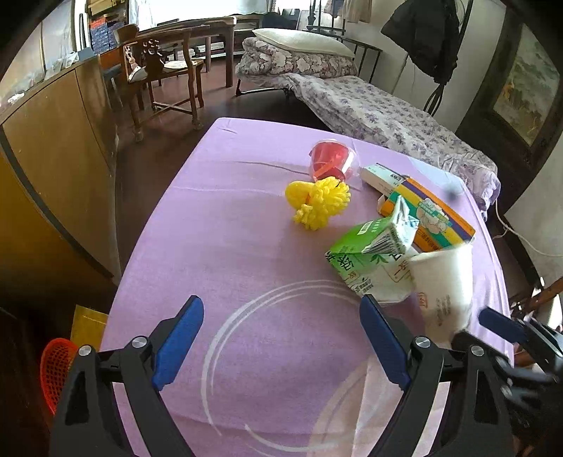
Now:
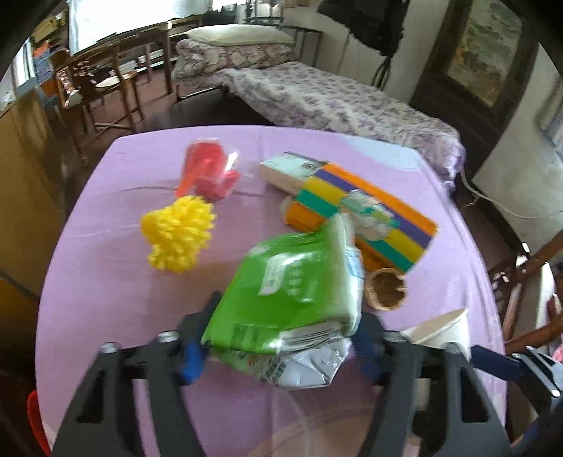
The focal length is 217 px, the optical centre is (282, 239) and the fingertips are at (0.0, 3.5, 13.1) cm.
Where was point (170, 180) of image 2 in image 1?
[286, 163]
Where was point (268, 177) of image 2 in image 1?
[368, 179]
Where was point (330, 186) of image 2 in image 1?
[413, 193]
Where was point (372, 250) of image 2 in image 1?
[432, 241]
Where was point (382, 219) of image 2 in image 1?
[443, 220]
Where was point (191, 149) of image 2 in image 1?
[323, 145]
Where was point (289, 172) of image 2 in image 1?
[384, 178]
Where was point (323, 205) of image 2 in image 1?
[407, 205]
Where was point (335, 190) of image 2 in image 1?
[416, 196]
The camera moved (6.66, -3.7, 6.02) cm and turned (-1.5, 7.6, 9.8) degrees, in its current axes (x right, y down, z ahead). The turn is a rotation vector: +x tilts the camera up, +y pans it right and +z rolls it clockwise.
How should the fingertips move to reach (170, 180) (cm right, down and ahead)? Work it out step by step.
Same point in image 1: (286, 163)
Lens distortion: too large to triangulate
Depth by eye ≈ 18.5 cm
Right of the camera ≈ -10.8 cm
Down from the camera ≈ -5.7 cm
From the fingertips = (right, down, depth) - fingertips = (-10.8, -5.7, 18.5) - (0.0, 3.5, 13.1) = (-10.8, -9.2, 5.4) cm
Between the fingers? no
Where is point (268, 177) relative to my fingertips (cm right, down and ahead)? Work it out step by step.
Same point in image 1: (368, 179)
Lens distortion: too large to triangulate
Depth by eye ≈ 18.2 cm
Right of the camera = (x - centre x) * depth / focal length = (268 - 282) * 18.2 / 217 = -1.2 cm
Down from the camera = (y - centre y) * depth / focal length = (177 - 239) * 18.2 / 217 = -5.2 cm
From the fingertips = (right, down, depth) - fingertips = (-1.2, -5.2, 18.2) - (0.0, 3.5, 13.1) = (-1.2, -8.7, 5.1) cm
Between the fingers? no
